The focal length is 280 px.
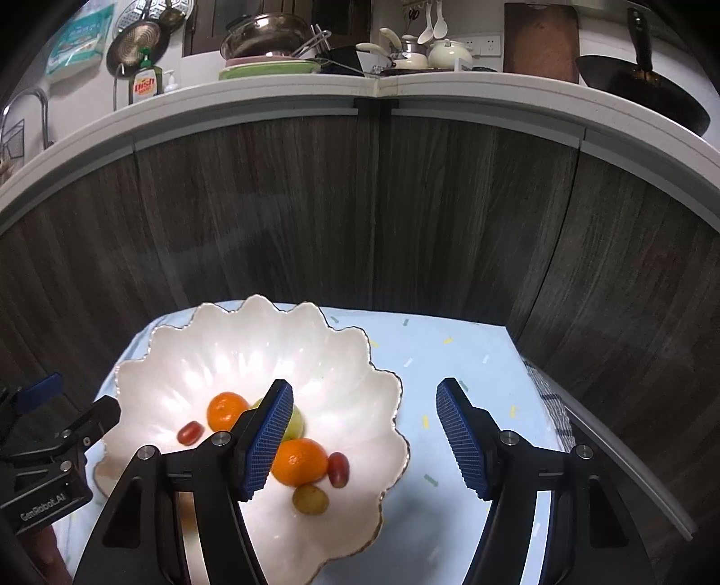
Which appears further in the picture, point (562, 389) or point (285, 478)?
point (562, 389)

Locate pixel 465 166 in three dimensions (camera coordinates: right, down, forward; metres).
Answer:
(0.149, -0.208, 0.347)

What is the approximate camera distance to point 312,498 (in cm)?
16.9

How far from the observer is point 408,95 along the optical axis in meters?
0.347

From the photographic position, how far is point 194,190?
1.147 ft

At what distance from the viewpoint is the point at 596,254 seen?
9.11 inches

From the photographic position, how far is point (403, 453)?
6.53 inches

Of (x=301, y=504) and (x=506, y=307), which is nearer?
(x=301, y=504)

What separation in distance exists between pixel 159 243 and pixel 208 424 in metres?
0.313

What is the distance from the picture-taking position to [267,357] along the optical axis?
11.22 inches

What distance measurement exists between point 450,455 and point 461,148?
393 millimetres

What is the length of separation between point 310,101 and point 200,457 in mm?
501

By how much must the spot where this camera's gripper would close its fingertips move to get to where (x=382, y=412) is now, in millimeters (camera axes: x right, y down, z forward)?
(14, 46, 83)

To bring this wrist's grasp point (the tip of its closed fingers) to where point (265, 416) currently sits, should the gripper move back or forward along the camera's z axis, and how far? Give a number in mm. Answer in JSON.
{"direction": "back", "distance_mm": 42}

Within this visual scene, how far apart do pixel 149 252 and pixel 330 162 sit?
360mm

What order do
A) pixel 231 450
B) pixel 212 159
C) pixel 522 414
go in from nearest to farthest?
pixel 231 450
pixel 522 414
pixel 212 159

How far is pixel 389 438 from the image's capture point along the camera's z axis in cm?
18.9

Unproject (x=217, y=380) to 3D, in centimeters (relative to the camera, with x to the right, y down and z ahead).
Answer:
(-16.2, 7.8, 26.9)

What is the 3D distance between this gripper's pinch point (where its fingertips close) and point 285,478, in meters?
0.117

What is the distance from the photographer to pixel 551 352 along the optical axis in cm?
32.5

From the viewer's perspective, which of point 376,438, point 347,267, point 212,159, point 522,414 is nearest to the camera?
point 376,438

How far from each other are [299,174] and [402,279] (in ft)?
0.973

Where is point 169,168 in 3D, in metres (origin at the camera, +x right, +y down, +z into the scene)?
(-0.295, -0.214, 0.305)

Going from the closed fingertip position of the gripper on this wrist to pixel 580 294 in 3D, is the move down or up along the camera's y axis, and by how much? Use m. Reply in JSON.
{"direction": "up", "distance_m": 0.054}

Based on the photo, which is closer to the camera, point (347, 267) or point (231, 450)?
point (231, 450)

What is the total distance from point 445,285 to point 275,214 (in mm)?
328

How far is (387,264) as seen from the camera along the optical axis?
0.606 metres
